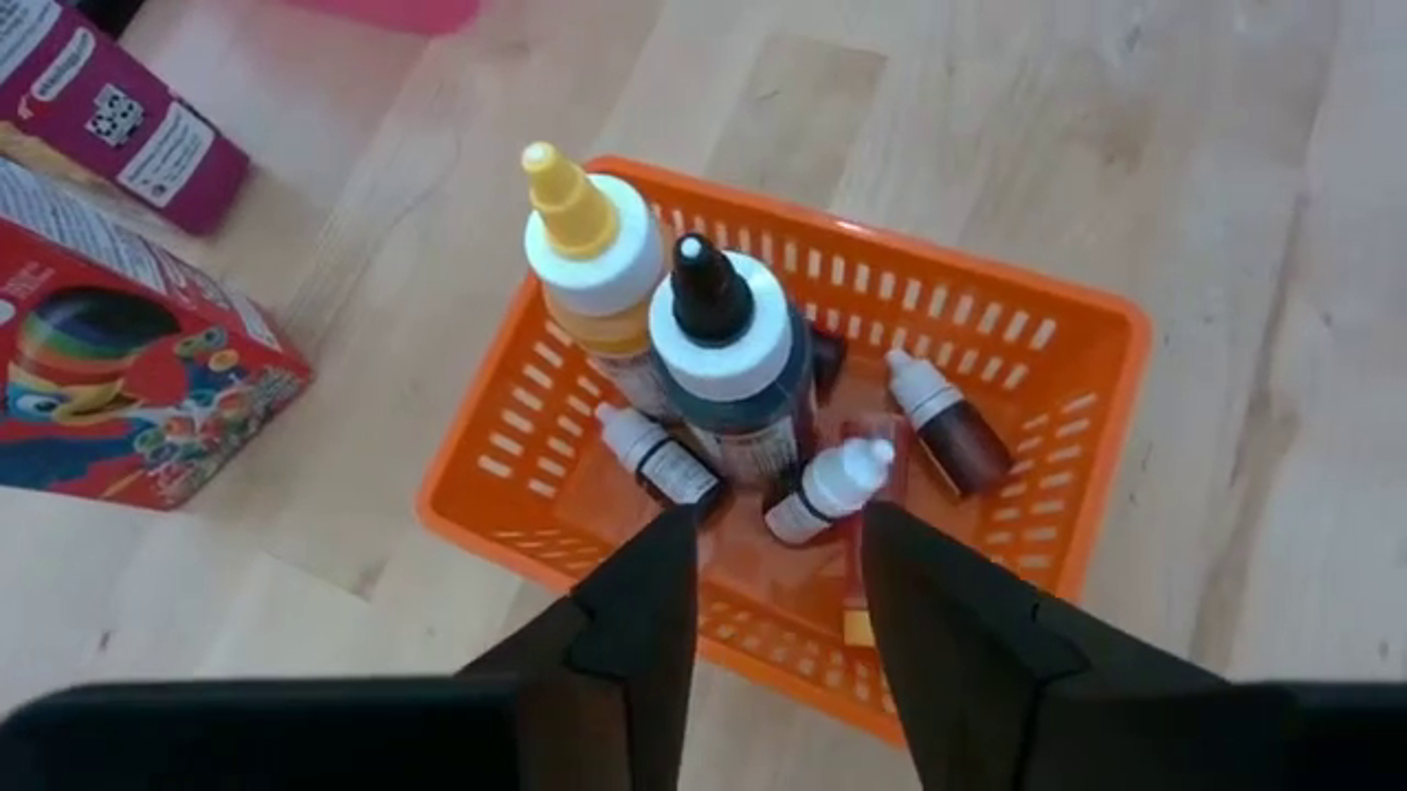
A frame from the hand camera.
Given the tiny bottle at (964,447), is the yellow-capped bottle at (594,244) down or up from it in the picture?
up
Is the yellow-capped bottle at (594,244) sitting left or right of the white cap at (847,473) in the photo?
left
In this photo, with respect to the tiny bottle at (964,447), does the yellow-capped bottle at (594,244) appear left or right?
left
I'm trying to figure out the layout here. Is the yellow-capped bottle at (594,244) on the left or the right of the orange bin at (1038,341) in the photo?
left
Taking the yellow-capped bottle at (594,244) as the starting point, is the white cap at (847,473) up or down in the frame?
down
